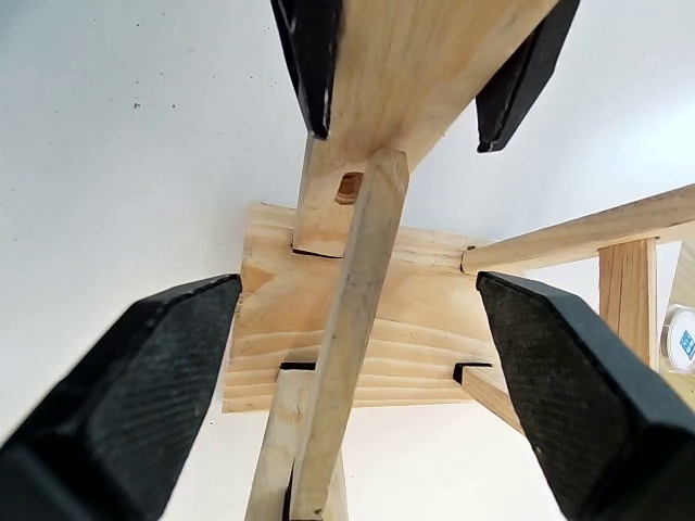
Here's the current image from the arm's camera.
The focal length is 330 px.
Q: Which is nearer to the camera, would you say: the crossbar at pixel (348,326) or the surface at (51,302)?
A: The crossbar at pixel (348,326).
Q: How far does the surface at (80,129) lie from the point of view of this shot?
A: 20.7 centimeters.
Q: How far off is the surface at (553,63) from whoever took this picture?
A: 8.3 centimeters.
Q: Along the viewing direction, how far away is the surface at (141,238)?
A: 21.6 centimeters.
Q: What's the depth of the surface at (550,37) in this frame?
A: 7.7 centimeters.
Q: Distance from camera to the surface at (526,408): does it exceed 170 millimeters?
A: Nope.
